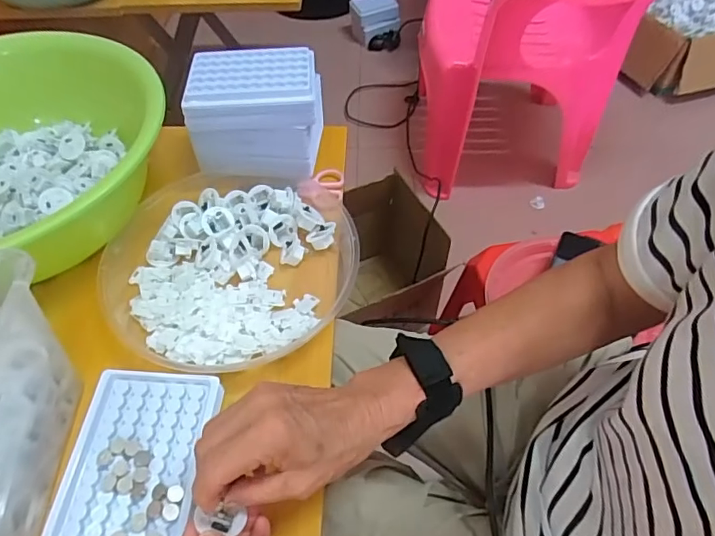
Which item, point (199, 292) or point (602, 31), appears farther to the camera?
point (602, 31)

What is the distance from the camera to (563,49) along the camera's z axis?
1042mm

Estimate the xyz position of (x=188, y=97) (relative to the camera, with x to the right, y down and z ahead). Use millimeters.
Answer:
(-163, -163, 485)

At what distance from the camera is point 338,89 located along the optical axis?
1605 millimetres

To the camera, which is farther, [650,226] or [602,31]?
[602,31]

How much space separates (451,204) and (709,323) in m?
1.03

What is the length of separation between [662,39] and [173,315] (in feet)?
5.07

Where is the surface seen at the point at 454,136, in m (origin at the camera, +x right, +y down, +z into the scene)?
(0.245, -0.335, 1.326)

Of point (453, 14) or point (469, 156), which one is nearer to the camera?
point (453, 14)

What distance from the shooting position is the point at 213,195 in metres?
0.53

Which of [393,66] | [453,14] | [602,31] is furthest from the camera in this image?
[393,66]

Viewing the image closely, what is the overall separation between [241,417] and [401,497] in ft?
0.62

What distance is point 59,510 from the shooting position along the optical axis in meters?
0.34

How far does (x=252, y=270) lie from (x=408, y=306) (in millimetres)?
534

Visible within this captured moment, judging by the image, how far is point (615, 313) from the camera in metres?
0.36

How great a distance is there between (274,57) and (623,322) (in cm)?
40.8

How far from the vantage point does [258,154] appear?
543 millimetres

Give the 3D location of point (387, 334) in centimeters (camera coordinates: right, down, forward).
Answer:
(2.9, 6.6, 50.7)

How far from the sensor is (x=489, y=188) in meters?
1.27

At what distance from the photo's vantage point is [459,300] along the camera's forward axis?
0.95 meters

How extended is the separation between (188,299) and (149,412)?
0.11m

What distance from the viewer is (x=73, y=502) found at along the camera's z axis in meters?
0.34

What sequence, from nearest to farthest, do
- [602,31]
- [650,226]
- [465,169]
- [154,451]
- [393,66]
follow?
[650,226]
[154,451]
[602,31]
[465,169]
[393,66]
